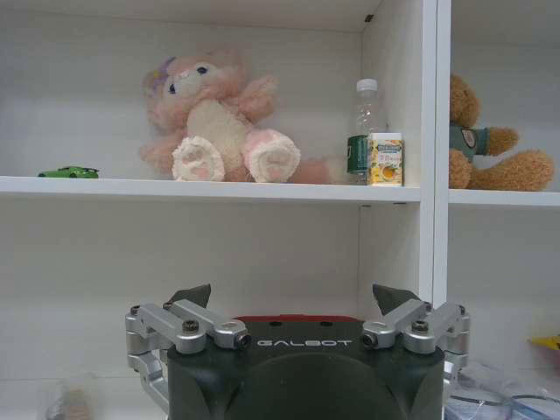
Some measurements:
[request] Find the distance between pixel (504,392) and the camera.
Options: 109 cm | 215 cm | 55 cm
[reply] 55 cm
[request] Which is further off, pixel (147,168) or pixel (203,103)?
Options: pixel (147,168) | pixel (203,103)
[reply] pixel (147,168)
[request] Checking: how far is pixel (230,257) from my camera right now?
Options: 41 cm | 65 cm
[reply] 65 cm
[request] Would you say pixel (506,123) sits under 50 cm away from the camera?
Options: No | Yes
[reply] No
[request] please estimate depth for pixel (312,269)
Options: 32 cm | 66 cm
[reply] 66 cm
[request] What's the as-the-crow-flies distance from pixel (312,269) to pixel (147,168)?
Options: 22 cm | 37 cm | 13 cm | 8 cm
[reply] 37 cm
[request] How far away from the viewer does pixel (147,85) sit?
Options: 128 cm | 61 cm | 266 cm
[reply] 61 cm
[request] In the actual world, pixel (203,103) is how far from pixel (506,123)?
Options: 13 cm | 22 cm | 36 cm | 61 cm
[reply] 61 cm
